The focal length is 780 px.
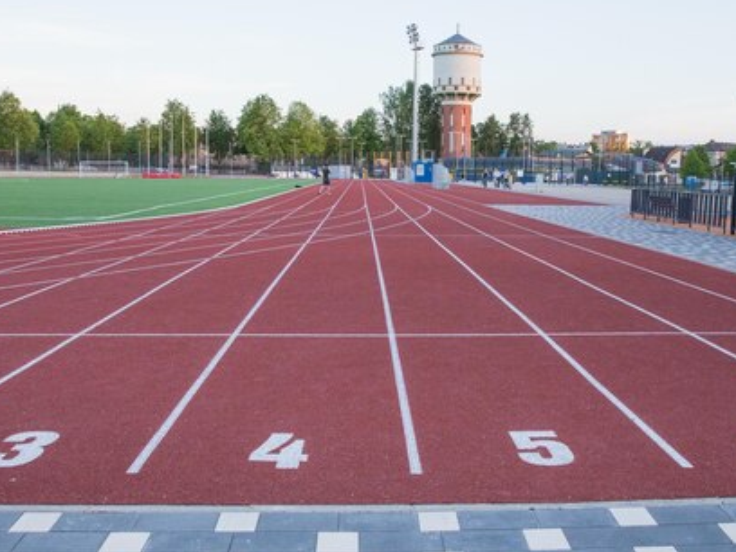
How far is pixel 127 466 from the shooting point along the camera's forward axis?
5.03 meters

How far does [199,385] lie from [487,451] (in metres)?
2.78

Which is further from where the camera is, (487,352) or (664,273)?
(664,273)

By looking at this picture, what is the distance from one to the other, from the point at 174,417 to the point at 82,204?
28.5 metres

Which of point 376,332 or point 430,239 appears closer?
point 376,332

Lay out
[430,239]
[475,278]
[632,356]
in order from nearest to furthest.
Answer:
1. [632,356]
2. [475,278]
3. [430,239]

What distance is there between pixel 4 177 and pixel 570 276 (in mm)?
76464

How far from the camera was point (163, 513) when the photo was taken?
4.36m

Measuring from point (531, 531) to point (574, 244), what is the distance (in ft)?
51.1

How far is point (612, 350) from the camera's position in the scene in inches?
319

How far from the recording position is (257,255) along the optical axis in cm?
1608

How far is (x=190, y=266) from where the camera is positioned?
1434cm

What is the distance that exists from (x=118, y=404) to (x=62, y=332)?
2.95 m

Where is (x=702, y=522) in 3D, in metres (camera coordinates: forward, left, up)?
(4.21, -1.84, -1.35)

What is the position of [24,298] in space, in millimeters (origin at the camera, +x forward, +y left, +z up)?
(10933, 4731, -309)

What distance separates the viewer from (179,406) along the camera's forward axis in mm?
6238

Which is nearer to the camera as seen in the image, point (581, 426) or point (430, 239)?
point (581, 426)

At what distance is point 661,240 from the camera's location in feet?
65.7

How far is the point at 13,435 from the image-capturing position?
5562 mm

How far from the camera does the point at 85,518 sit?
169 inches

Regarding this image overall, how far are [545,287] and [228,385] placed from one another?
22.4 ft

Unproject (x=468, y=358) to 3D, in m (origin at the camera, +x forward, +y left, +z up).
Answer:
(7.79, -1.01, -0.83)

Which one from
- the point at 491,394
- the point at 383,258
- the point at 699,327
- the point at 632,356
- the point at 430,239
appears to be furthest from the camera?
the point at 430,239
